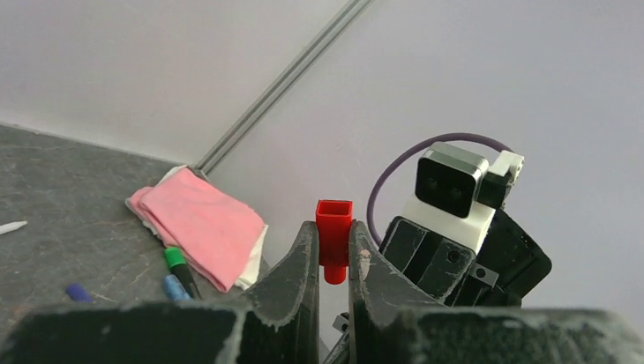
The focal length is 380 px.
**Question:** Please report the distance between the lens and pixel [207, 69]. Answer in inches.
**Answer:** 29 inches

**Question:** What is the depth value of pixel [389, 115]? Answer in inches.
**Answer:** 31 inches

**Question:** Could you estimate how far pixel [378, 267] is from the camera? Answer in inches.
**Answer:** 4 inches

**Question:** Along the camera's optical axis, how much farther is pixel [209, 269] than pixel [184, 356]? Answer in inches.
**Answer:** 23 inches

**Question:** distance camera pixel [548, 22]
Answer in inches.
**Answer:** 27 inches

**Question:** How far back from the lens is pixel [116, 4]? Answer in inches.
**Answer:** 22 inches

